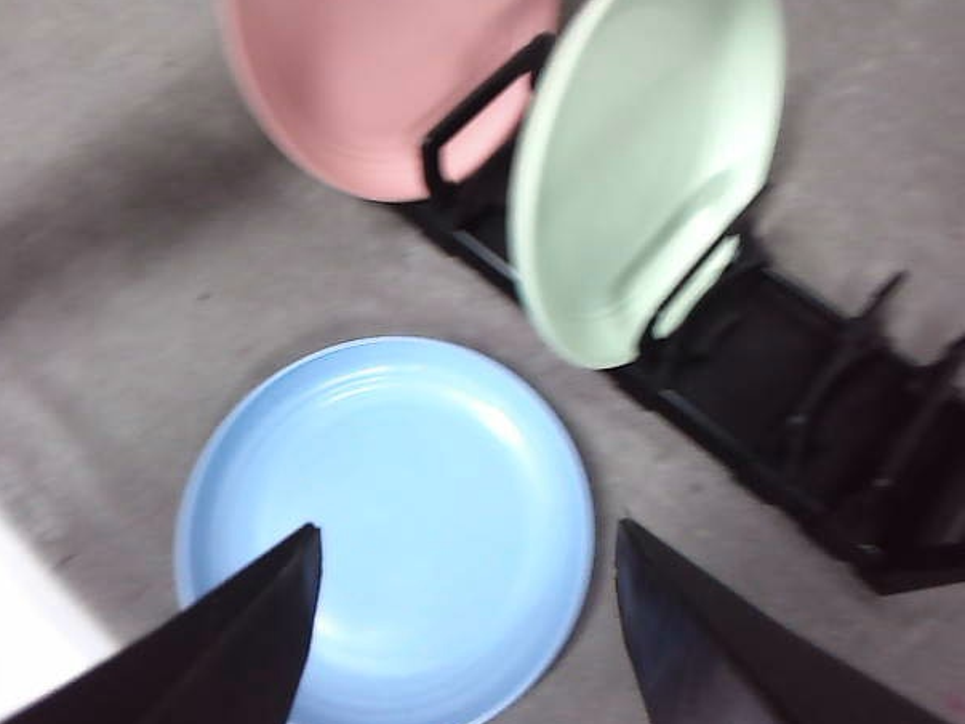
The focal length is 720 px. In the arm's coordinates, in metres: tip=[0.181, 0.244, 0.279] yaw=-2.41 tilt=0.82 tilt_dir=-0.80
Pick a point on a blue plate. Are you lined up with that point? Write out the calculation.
Blue plate: pixel (397, 527)
Going straight down, the gripper lands at: (483, 659)
Error right in the image ~ -0.045 m
Error up in the image ~ 0.062 m
Image right, in the arm's axes = (cos(yaw), sin(yaw)) = (cos(-2.41), sin(-2.41)) = (-0.744, -0.668)
Image up, in the arm's axes = (-sin(yaw), cos(yaw)) = (0.668, -0.744)
Move = error right * image right + error up * image up = -0.045 * (-0.744, -0.668) + 0.062 * (0.668, -0.744) = (0.075, -0.016) m
Goal = tip + move = (0.181, 0.244) + (0.075, -0.016) = (0.256, 0.228) m
Length of the move = sqrt(0.075**2 + (-0.016)**2) = 0.077 m
Lined up (within 0.02 m)? 0.077 >= 0.02, so no
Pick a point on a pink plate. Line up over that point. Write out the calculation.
Pink plate: pixel (375, 72)
Going straight down, the gripper lands at: (483, 659)
Error right in the image ~ -0.062 m
Error up in the image ~ 0.307 m
Image right, in the arm's axes = (cos(yaw), sin(yaw)) = (cos(-2.41), sin(-2.41)) = (-0.744, -0.668)
Image up, in the arm's axes = (-sin(yaw), cos(yaw)) = (0.668, -0.744)
Move = error right * image right + error up * image up = -0.062 * (-0.744, -0.668) + 0.307 * (0.668, -0.744) = (0.251, -0.187) m
Goal = tip + move = (0.181, 0.244) + (0.251, -0.187) = (0.432, 0.057) m
Length of the move = sqrt(0.251**2 + (-0.187)**2) = 0.313 m
Lined up before the move (within 0.02 m)? 0.313 >= 0.02, so no
